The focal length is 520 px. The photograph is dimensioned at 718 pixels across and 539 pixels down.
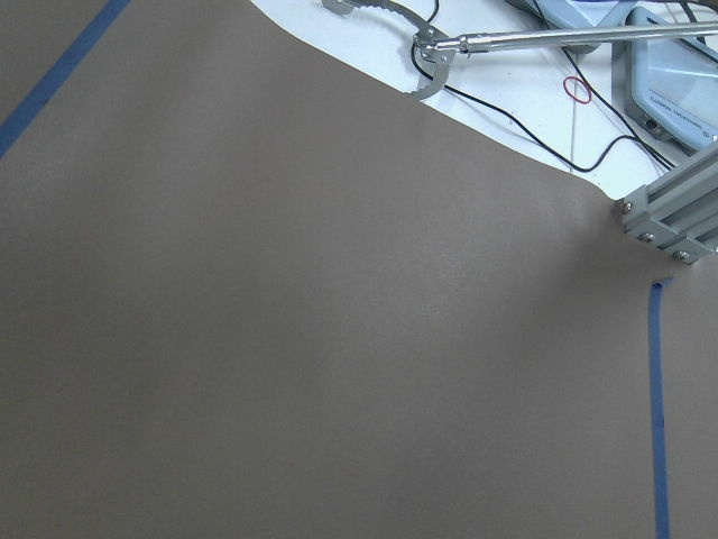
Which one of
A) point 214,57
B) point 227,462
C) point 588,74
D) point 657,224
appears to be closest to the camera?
point 227,462

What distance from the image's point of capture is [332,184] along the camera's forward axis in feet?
1.015

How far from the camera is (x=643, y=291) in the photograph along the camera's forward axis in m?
0.371

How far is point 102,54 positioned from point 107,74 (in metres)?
0.014

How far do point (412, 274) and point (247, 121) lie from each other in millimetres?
131

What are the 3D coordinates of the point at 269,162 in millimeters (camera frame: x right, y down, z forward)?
(-51, -63, 299)

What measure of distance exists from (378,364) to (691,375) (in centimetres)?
23.2

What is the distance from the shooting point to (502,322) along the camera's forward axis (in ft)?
1.027

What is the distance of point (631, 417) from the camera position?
0.319 meters

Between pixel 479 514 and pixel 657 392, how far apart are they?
0.528ft

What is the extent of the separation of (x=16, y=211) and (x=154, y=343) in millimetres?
87

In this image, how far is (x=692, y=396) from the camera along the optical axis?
1.136ft

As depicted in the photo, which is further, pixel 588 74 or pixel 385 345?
pixel 588 74

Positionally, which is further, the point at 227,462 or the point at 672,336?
the point at 672,336

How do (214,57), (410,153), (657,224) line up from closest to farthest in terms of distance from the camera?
1. (214,57)
2. (410,153)
3. (657,224)

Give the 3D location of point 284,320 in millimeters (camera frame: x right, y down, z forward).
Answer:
(-38, 24, 263)

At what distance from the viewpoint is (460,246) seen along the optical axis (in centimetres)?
32.6

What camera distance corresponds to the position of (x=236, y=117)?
30.4 centimetres

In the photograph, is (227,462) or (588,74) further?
(588,74)

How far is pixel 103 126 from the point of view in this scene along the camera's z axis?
0.888 feet

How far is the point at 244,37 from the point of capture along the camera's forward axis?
1.089 ft

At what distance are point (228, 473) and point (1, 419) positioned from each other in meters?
0.091

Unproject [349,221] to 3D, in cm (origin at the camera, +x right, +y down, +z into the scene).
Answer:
(-0.6, -3.0, 30.3)
